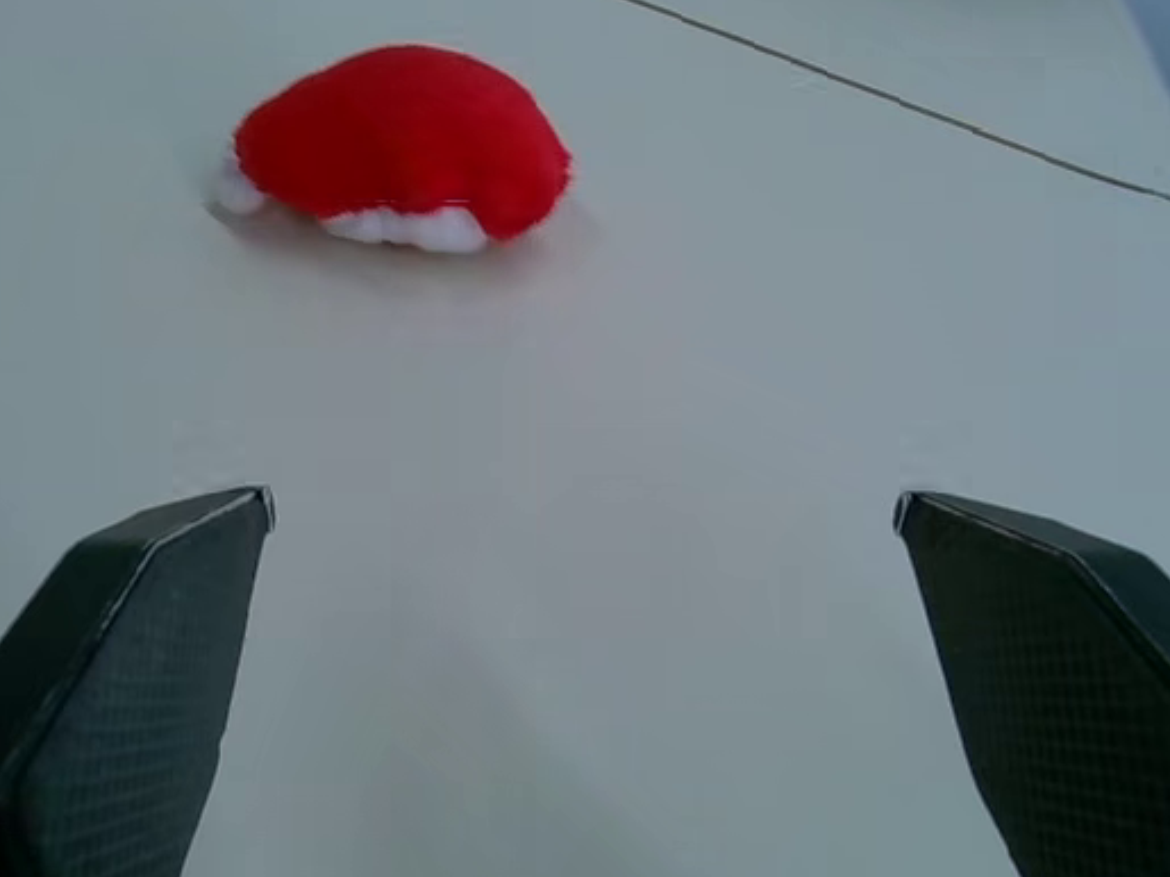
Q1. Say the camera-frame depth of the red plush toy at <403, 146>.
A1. Looks like 20 cm.

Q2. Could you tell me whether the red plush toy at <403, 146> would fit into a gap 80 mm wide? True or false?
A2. True.

